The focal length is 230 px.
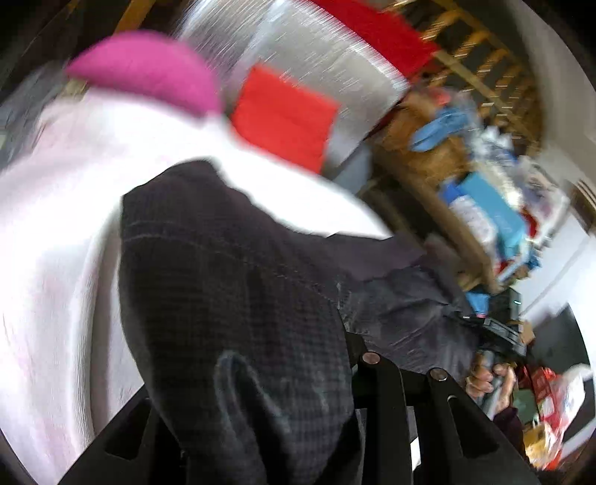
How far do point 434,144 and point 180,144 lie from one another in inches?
30.32

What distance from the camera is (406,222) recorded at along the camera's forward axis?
3.372 feet

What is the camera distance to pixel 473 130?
0.53m

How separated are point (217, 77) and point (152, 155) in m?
0.55

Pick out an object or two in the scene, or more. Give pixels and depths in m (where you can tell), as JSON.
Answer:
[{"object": "dark checked garment", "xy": [231, 291]}, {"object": "red cushion", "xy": [283, 119], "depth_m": 0.697}, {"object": "magenta pillow", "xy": [149, 70]}, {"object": "white bedspread", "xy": [56, 261]}]

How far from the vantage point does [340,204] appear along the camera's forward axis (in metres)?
0.74

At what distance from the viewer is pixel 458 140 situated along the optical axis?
58.8cm

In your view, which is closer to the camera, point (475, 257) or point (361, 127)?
point (475, 257)

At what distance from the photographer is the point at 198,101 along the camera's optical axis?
0.34m

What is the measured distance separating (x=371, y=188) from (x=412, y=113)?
20.92 inches

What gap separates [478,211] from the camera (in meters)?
0.57

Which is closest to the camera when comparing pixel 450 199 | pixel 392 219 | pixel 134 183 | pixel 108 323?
pixel 108 323

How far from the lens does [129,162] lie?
1.030 feet

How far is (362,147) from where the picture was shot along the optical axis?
102.1 centimetres

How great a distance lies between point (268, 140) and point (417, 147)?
0.50 m

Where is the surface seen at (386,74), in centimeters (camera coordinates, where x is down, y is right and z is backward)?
(-78.6, 38.0, -69.5)

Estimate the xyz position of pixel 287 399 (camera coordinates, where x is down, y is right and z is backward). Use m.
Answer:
(0.041, -0.003, -0.058)

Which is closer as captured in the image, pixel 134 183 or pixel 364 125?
pixel 134 183
